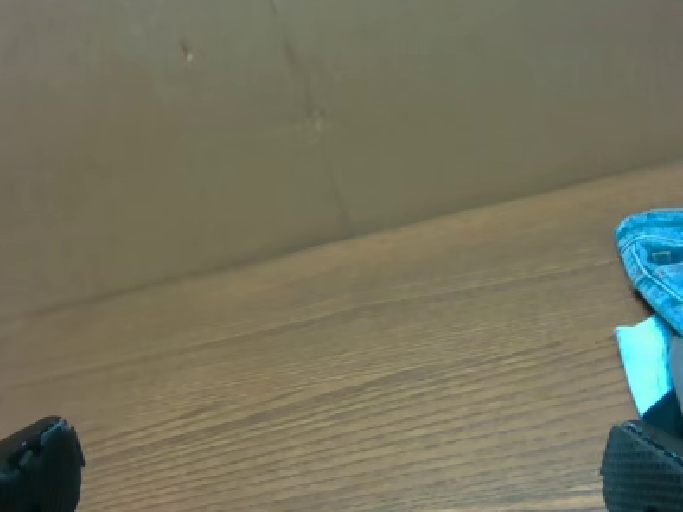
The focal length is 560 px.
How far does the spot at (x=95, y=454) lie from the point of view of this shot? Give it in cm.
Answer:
Approx. 43 cm
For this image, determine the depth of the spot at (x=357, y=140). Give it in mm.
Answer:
Approx. 602 mm
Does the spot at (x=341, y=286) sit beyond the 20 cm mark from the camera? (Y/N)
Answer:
Y
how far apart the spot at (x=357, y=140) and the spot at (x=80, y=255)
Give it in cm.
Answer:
Approx. 37 cm
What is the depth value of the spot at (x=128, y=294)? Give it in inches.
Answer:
Approx. 28 in
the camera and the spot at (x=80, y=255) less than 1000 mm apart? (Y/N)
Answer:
Y
